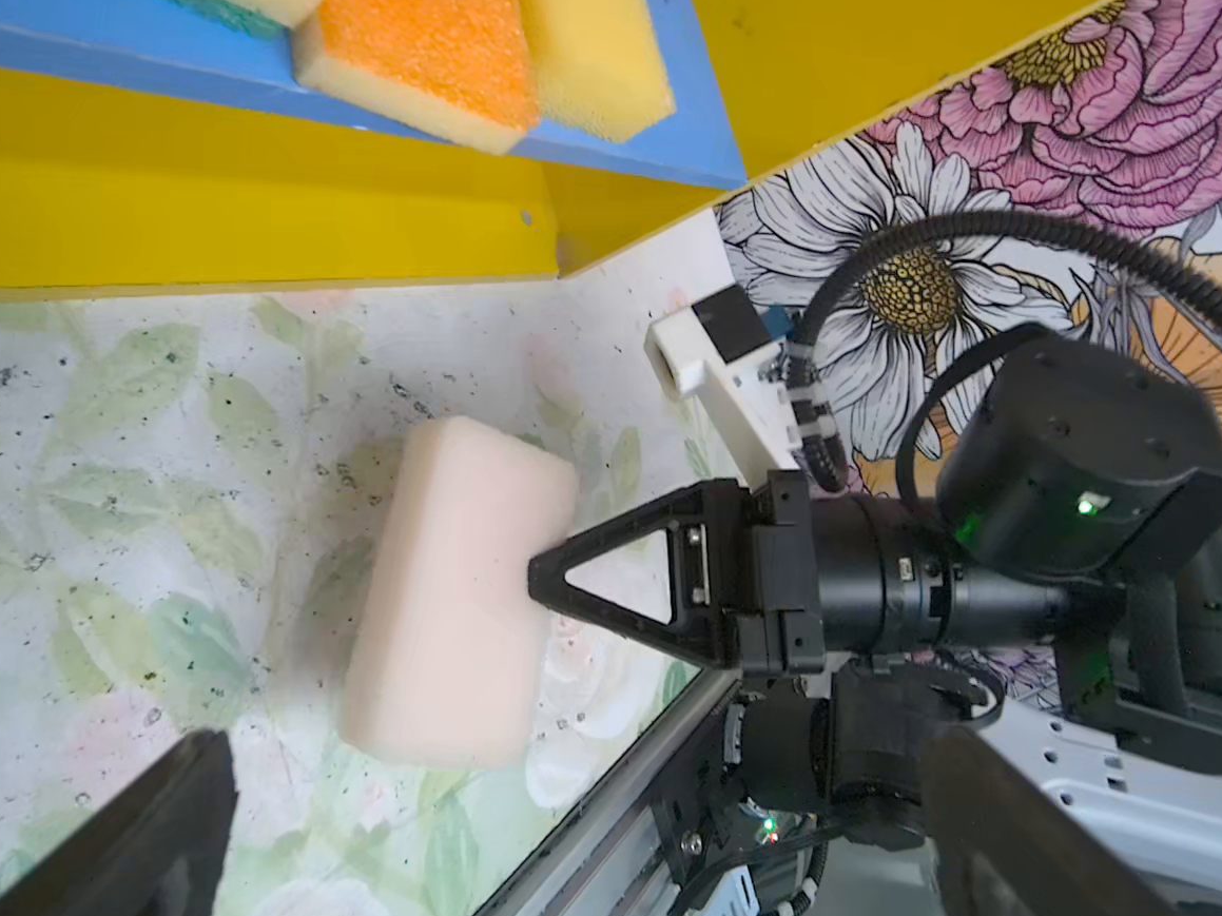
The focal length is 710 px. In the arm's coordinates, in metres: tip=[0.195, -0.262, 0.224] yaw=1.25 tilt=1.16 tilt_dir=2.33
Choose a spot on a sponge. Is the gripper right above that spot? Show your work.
Sponge: at (408, 42)
Spot straight below the gripper: (65, 772)
Error right in the picture ≈ -0.015 m, after correcting for the viewing angle (in raw pixels, the point is right of the landing spot)
Error up in the picture ≈ 0.155 m
Picture right, in the arm's axes = (cos(yaw), sin(yaw)) = (cos(1.25), sin(1.25)) = (0.315, 0.949)
Picture up, in the arm's axes = (-sin(yaw), cos(yaw)) = (-0.949, 0.315)
Move = error right × picture right + error up × picture up = -0.015 × (0.315, 0.949) + 0.155 × (-0.949, 0.315) = (-0.152, 0.035) m
New position = tip + move = (0.195, -0.262) + (-0.152, 0.035) = (0.043, -0.227) m
Distance to move = √((-0.152)² + 0.035²) = 0.156 m
Lined up (within 0.02 m)? 0.156 ≥ 0.02, so no
